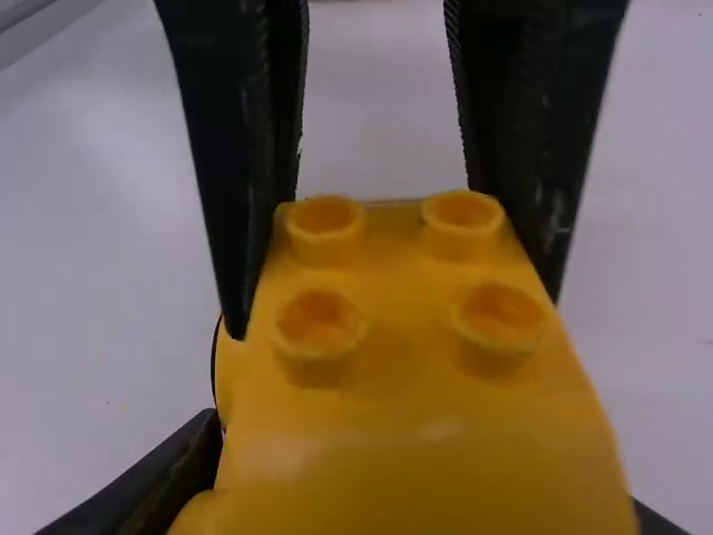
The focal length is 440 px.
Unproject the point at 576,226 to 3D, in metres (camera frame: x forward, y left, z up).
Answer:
(0.153, -0.077, 0.016)

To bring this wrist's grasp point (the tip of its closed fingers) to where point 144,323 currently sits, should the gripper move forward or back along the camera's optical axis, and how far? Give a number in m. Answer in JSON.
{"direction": "forward", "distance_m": 0.036}

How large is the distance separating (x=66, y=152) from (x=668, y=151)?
0.27 metres

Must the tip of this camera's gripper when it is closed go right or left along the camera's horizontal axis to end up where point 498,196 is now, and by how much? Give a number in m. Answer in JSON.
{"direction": "right", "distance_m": 0.022}

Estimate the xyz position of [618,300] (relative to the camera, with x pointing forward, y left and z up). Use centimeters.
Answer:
(13.0, -7.8, -0.8)

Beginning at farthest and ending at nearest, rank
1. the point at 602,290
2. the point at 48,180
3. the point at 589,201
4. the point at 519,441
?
the point at 48,180, the point at 589,201, the point at 602,290, the point at 519,441

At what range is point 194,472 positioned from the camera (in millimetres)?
70

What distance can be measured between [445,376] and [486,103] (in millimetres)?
50

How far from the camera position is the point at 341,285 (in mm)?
62

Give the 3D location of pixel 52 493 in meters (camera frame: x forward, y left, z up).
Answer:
(0.098, 0.069, -0.050)

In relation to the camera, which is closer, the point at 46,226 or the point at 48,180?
the point at 46,226

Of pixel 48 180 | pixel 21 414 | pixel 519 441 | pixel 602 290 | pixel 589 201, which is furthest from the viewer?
pixel 48 180

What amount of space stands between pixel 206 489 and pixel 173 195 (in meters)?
0.13

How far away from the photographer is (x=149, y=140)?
0.20m

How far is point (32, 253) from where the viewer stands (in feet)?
0.51

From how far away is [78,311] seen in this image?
134 mm

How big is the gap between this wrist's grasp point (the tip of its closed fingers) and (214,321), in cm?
5.9

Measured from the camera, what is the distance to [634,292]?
0.431 feet

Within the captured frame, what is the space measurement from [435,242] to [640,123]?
191mm

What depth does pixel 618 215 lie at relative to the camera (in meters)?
0.16

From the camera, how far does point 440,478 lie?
0.05 m

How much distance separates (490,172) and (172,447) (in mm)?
72

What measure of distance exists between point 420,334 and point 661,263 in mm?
122

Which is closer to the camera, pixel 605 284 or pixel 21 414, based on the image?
pixel 21 414

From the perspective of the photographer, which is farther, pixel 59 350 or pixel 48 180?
pixel 48 180

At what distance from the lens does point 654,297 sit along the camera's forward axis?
0.426 feet

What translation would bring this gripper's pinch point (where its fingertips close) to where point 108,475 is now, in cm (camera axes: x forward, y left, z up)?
(0.5, 5.8, -1.2)
